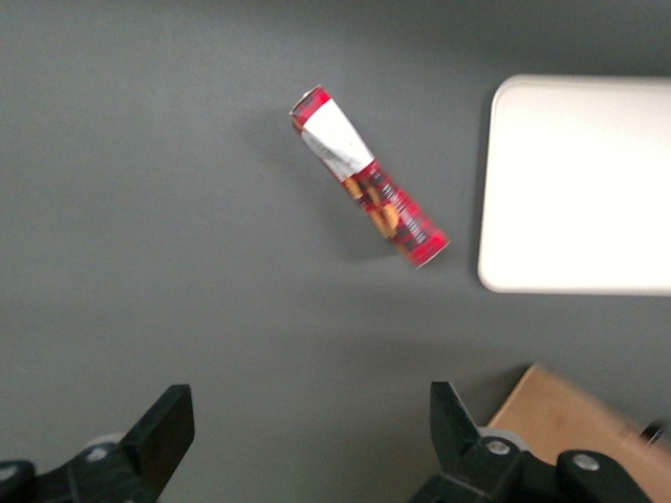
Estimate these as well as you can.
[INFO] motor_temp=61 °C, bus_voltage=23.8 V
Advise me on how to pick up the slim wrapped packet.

Grip it gently across its narrow width near the middle so the contents don't get crushed.

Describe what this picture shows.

A red and white snack packet lies on a grey surface beside a pale rounded-corner object, with a brown box-like item and black gripper fingers along the bottom edge.

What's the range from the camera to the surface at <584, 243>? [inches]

21.2

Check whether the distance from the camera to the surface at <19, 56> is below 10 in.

no

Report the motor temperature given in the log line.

61 °C

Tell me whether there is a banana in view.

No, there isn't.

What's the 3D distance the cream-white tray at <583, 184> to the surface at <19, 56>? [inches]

28.0

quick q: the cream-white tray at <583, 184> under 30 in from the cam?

yes

